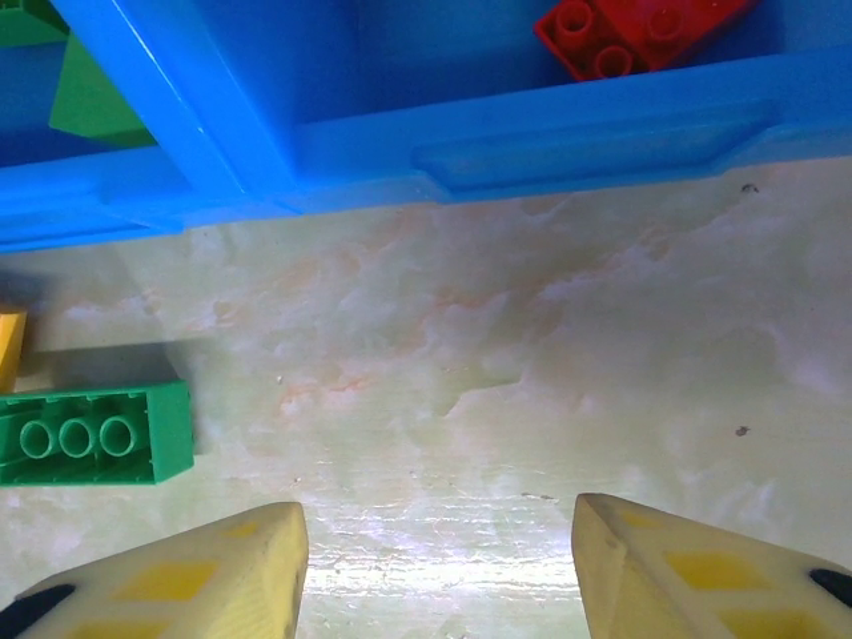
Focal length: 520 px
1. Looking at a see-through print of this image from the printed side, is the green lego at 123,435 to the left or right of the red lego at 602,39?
left
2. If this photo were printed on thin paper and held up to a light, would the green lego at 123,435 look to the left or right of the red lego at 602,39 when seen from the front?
left
